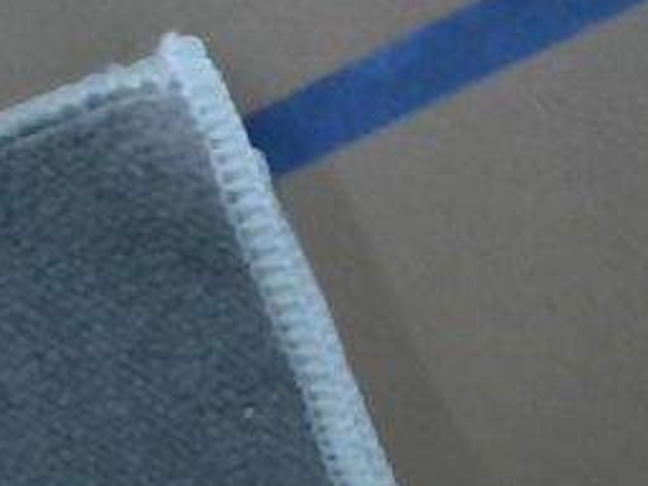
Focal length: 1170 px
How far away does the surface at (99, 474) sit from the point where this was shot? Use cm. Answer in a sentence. The estimated depth of the surface at (99, 474) from the camera is 17.3 cm.
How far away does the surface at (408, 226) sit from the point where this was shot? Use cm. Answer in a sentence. The estimated depth of the surface at (408, 226) from the camera is 16.3 cm.
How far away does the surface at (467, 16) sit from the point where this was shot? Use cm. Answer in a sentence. The estimated depth of the surface at (467, 16) from the camera is 15.8 cm.
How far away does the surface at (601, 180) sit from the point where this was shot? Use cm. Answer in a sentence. The estimated depth of the surface at (601, 180) from the camera is 15.7 cm.
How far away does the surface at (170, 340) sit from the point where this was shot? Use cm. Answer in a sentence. The estimated depth of the surface at (170, 340) from the camera is 16.9 cm.
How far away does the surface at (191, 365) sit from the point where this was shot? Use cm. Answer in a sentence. The estimated depth of the surface at (191, 365) from the camera is 16.8 cm.
